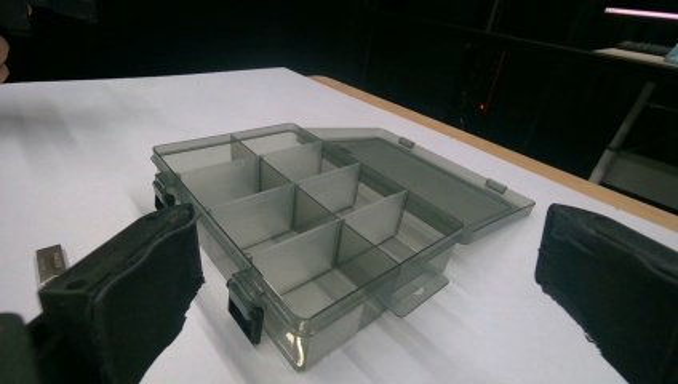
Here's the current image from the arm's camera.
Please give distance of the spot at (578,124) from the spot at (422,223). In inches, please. 62.4 inches.
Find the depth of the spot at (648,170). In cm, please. 125.4 centimetres.
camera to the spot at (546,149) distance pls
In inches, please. 62.5 inches.
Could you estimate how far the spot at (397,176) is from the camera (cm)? 35.0 centimetres.
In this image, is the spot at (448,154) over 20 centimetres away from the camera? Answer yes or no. Yes.
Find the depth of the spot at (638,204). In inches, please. 15.7 inches.
